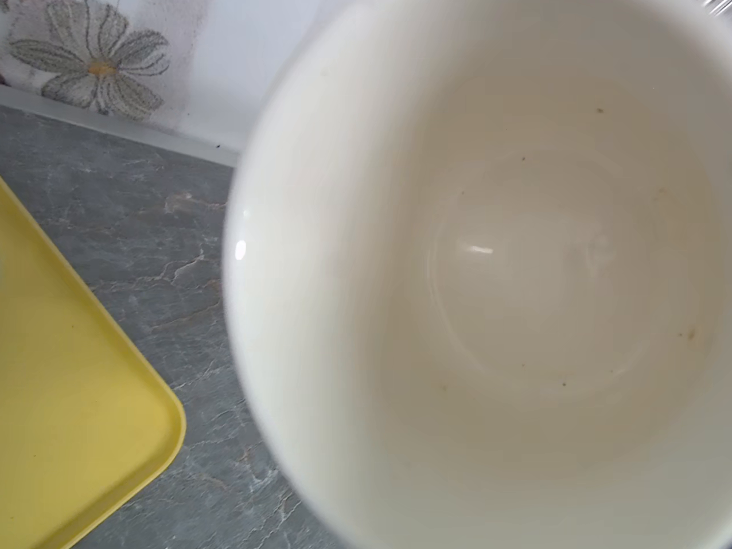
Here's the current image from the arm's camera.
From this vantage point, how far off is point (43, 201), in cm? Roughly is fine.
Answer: 34
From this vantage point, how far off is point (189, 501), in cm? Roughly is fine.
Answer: 29
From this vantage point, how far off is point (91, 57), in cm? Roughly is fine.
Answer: 40
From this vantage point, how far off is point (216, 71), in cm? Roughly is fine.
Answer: 43
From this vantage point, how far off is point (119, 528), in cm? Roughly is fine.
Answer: 26
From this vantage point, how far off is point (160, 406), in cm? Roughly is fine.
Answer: 30
